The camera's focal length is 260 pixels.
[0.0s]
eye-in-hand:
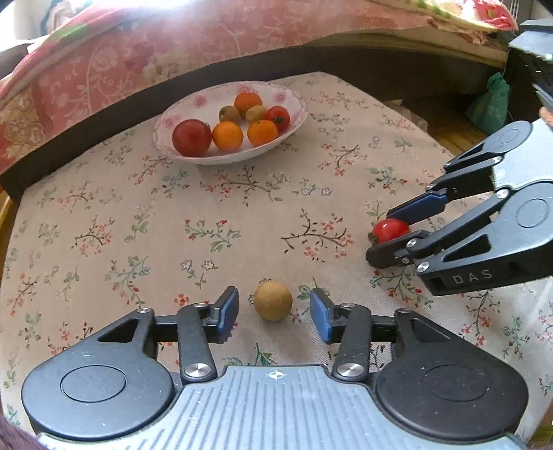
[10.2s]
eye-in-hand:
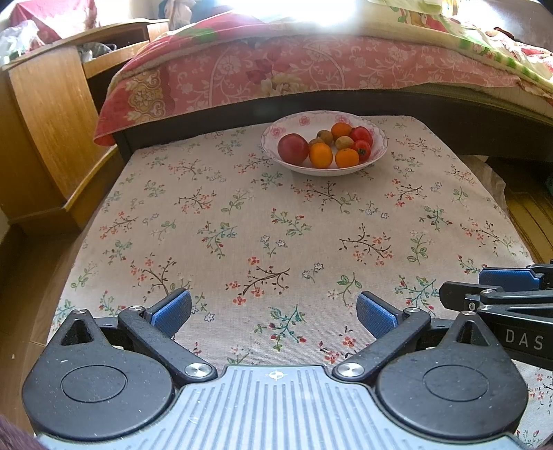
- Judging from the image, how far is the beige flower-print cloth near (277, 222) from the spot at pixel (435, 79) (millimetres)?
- 471 mm
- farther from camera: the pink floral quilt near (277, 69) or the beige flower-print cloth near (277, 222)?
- The pink floral quilt
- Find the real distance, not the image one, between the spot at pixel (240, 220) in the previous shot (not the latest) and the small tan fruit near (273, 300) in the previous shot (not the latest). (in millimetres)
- 95 mm
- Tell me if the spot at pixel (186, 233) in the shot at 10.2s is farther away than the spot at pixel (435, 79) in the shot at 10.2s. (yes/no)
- No
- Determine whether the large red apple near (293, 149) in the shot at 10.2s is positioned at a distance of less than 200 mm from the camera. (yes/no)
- No
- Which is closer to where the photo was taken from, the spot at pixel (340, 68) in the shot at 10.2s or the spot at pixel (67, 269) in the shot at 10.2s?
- The spot at pixel (340, 68) in the shot at 10.2s
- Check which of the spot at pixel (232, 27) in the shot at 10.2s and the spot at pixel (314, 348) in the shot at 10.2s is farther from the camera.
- The spot at pixel (232, 27) in the shot at 10.2s
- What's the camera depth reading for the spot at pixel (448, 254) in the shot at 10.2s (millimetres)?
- 233 mm
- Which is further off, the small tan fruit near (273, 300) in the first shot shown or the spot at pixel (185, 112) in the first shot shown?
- The spot at pixel (185, 112) in the first shot shown
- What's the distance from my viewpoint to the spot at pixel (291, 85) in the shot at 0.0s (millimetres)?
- 376 mm
